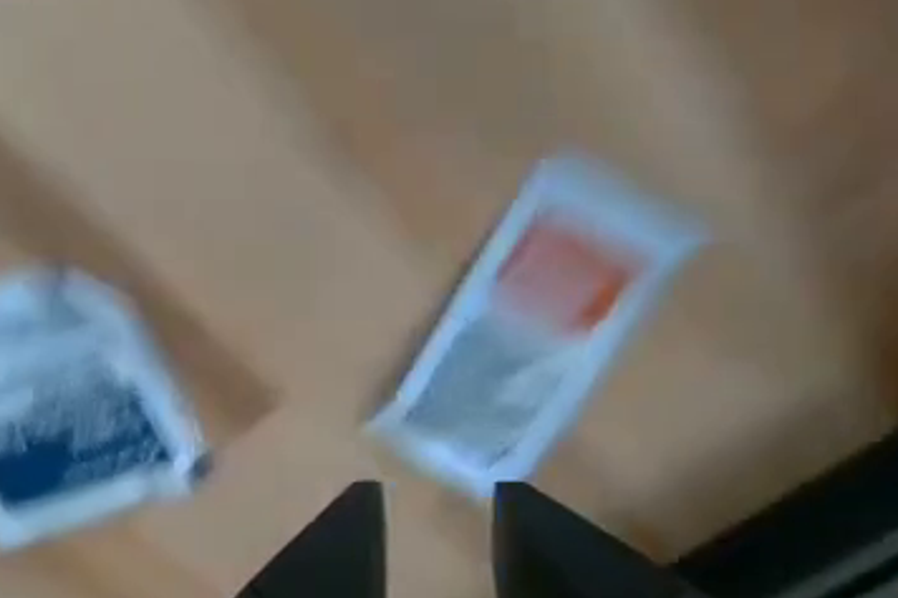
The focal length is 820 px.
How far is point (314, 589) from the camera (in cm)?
7.4
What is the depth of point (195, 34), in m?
0.127
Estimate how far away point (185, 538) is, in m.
0.181
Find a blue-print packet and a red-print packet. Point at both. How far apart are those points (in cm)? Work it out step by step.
Blue-print packet: pixel (41, 410), depth ≈ 15.9 cm
Red-print packet: pixel (530, 331), depth ≈ 15.9 cm
Difference across the image ≈ 9.7 cm
Depth difference = 15.9 − 15.9 = 0.0 cm
Total distance = √(difference across the image² + depth difference²) = √(9.7² + 0.0²) = 9.7 cm
